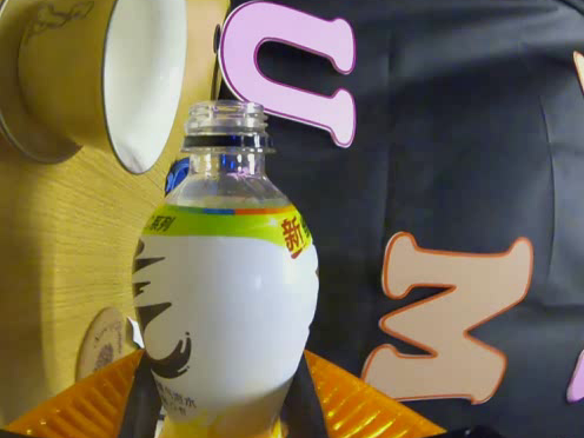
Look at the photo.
From the viewpoint of this photo, point (15,309) is 11.9 cm away.
Of the tipped bottle at (226,298) and point (382,387), the one nearer the lens is the tipped bottle at (226,298).
The camera sees point (191,383) at a depth of 9.9 cm.
Point (143,413) lies at roughly 9.1 cm from the camera.
